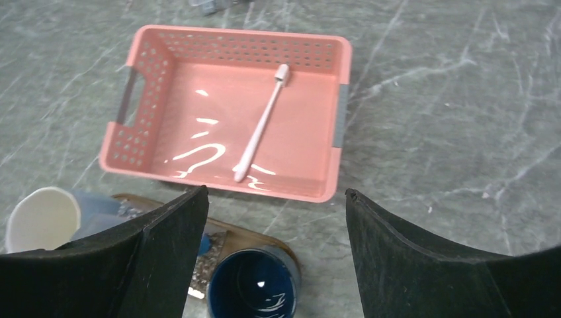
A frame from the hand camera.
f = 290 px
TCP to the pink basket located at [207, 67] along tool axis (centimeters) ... 33
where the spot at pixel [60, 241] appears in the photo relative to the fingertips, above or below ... below
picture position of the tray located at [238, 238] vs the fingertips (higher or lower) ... lower
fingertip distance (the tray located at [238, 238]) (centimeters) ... 25
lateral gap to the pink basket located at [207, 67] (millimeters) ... 122 left
